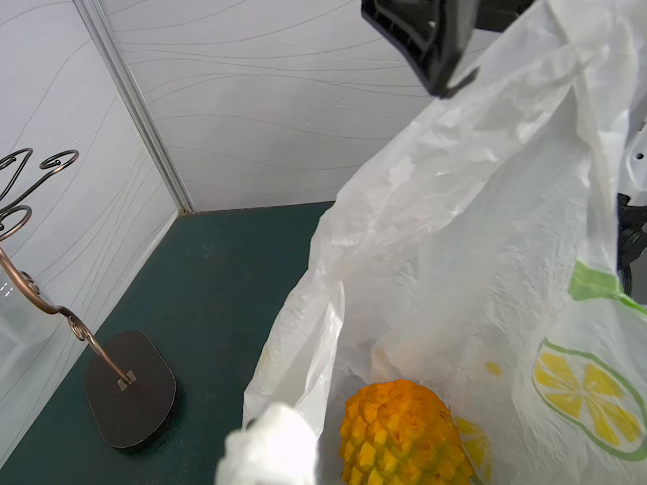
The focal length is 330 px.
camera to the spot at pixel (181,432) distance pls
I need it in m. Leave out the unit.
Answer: 0.421
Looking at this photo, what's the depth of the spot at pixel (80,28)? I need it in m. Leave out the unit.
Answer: 0.591
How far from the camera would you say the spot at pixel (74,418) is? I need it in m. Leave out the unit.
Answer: 0.451
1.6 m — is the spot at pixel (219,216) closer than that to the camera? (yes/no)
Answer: Yes.
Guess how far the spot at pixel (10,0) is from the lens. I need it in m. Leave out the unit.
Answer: 0.466
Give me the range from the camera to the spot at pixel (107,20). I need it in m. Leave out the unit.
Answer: 0.620
